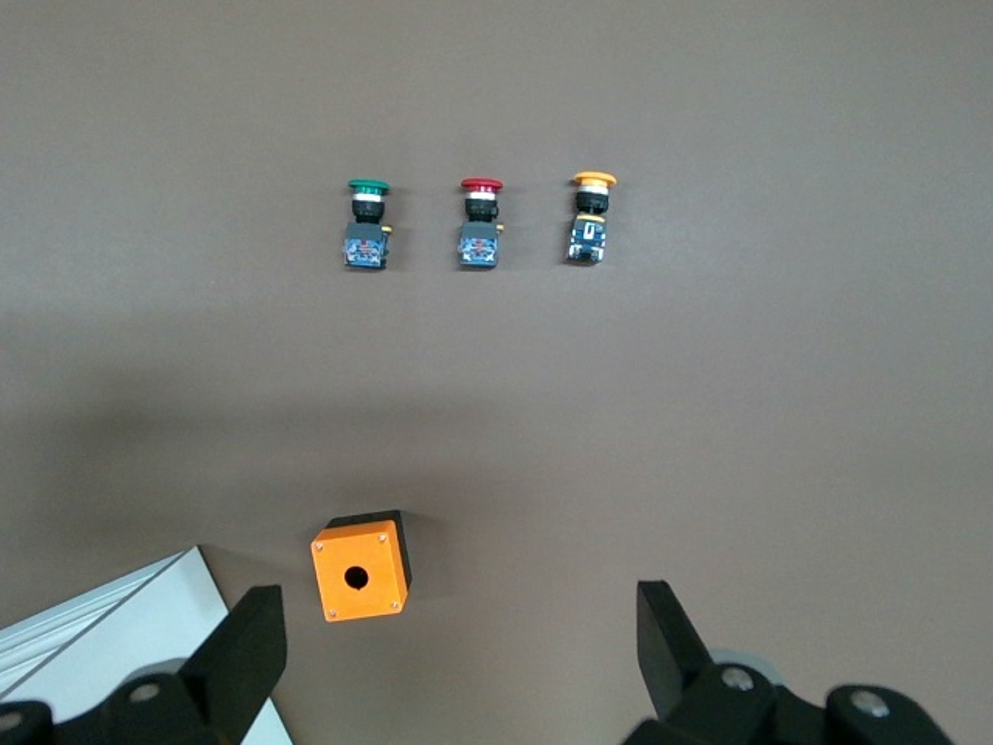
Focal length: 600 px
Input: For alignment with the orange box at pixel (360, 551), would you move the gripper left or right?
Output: Hmm, left.
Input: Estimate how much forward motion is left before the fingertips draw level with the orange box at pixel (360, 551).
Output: About 0.36 m along the axis.
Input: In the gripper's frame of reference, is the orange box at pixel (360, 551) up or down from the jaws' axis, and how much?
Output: The gripper should go 0.14 m down.
